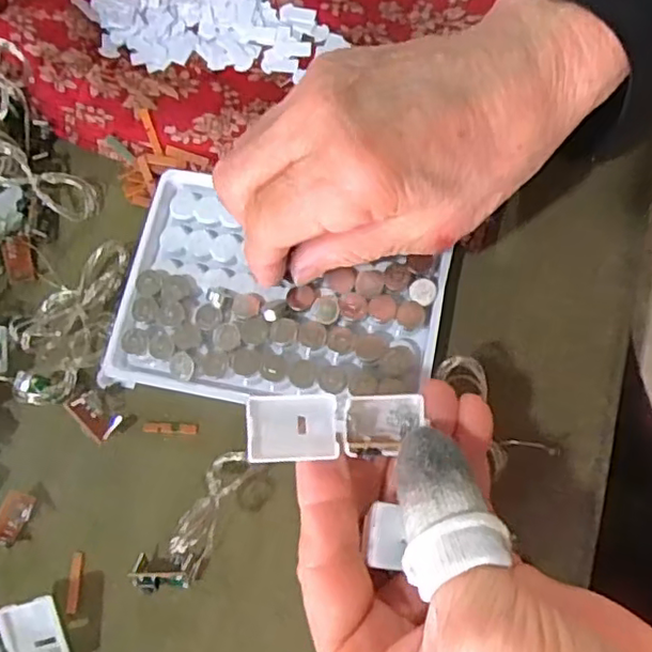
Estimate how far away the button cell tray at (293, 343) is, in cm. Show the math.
Opposite edges: (129, 270), (433, 363)
True span ≈ 12.9 cm
Span in pixels = √((433 − 129)² + (363 − 270)²) = 318 px
Focal length ≈ 650 px
Distance = focal length × true span / span in pixels = 650 × 12.9 / 318 = 26.4 cm
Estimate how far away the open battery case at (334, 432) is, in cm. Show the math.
Opposite edges: (246, 430), (425, 422)
True span ≈ 5.5 cm
Span in pixels = √((425 − 246)² + (430 − 422)²) = 179 px
Distance = focal length × true span / span in pixels = 650 × 5.5 / 179 = 20.0 cm
